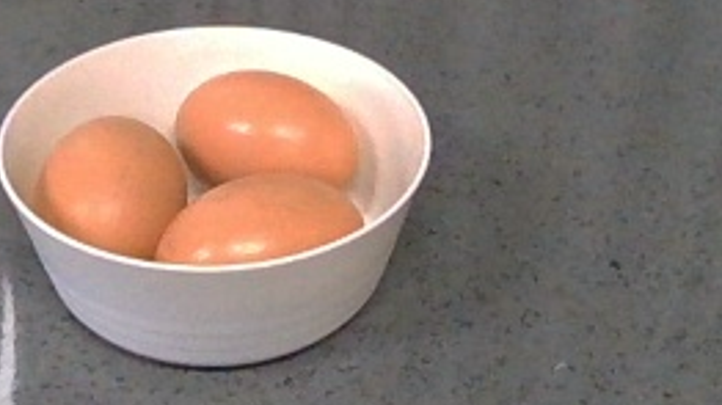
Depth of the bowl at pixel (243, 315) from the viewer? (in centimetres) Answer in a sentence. Relative to the camera, the bowl at pixel (243, 315) sits at a depth of 26.9cm.
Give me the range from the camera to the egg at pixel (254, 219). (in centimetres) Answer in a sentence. Measured from the camera, the egg at pixel (254, 219) is 27.5cm away.
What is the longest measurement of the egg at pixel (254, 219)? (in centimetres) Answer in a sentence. The longest measurement of the egg at pixel (254, 219) is around 5.0cm.
